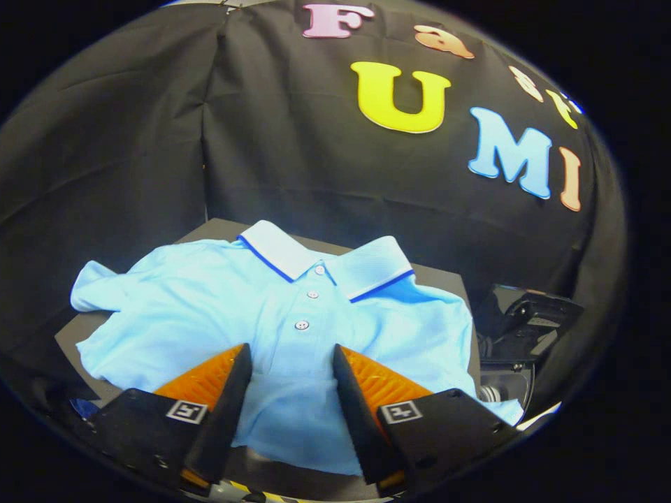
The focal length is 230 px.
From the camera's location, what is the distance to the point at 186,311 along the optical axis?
13.5 cm

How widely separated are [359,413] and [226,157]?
2.482ft

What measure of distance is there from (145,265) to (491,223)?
3.009 feet

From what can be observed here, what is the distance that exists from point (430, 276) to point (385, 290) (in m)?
0.109

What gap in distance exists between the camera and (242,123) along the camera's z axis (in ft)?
1.826

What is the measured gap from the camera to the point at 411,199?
2.366ft

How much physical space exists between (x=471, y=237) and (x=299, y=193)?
0.632m

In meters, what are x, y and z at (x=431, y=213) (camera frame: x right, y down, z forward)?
(0.333, -0.149, 0.729)

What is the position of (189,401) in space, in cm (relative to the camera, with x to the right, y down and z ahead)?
(-5.8, 7.3, 6.1)

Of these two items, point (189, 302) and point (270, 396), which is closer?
point (270, 396)

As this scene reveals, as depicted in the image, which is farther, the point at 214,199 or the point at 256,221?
the point at 256,221

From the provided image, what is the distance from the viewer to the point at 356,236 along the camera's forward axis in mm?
817

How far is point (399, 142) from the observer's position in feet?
2.076

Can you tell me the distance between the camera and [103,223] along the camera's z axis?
372mm

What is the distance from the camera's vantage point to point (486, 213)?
2.194 feet

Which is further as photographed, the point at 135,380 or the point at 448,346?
the point at 448,346

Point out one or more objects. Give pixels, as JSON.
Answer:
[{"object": "dark desk", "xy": [80, 336]}, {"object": "light blue polo shirt", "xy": [237, 307]}]

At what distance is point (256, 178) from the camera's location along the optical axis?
668 millimetres
